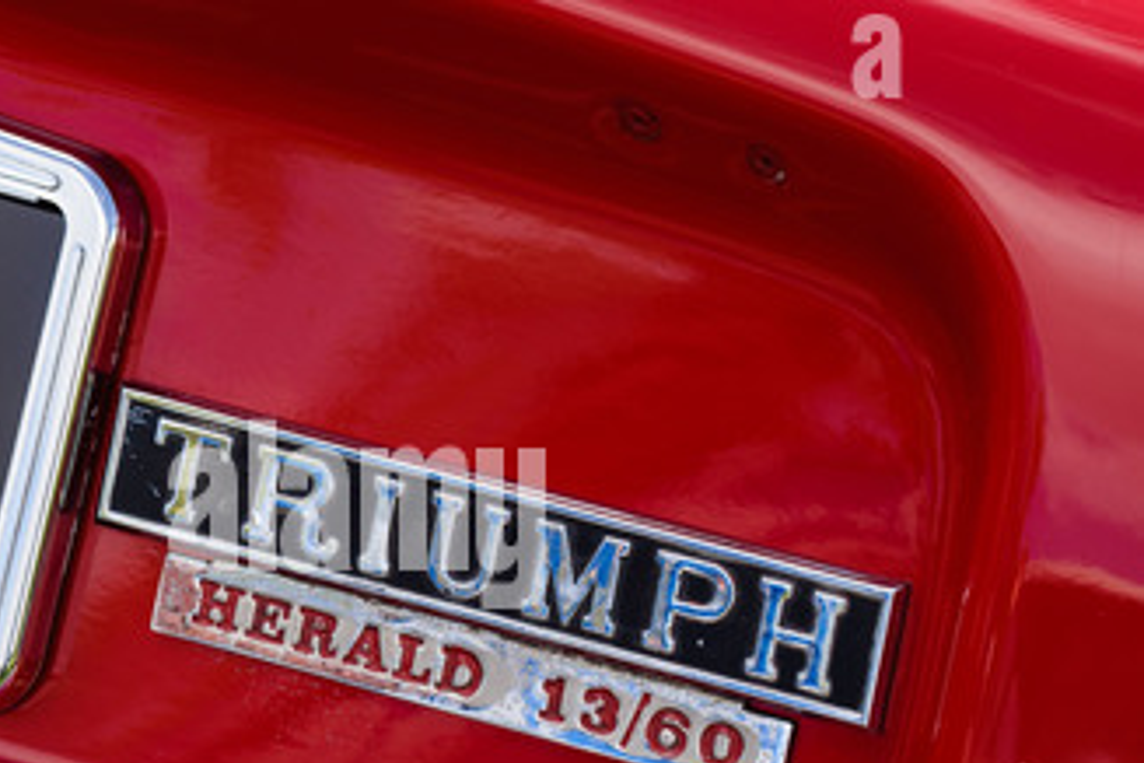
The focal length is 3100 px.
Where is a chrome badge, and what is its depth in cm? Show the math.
Position in the image: (495, 593)
Opposite edges: (103, 488), (872, 698)
Apparent span = √((872 − 103)² + (698 − 488)²) = 797 px
Actual span ≈ 19.7 cm
Distance = focal length × actual span ÷ apparent span = 3100 × 19.7 ÷ 797 = 76.6 cm
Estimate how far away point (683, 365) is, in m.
0.761
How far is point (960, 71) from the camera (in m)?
0.729
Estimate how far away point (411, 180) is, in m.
0.770
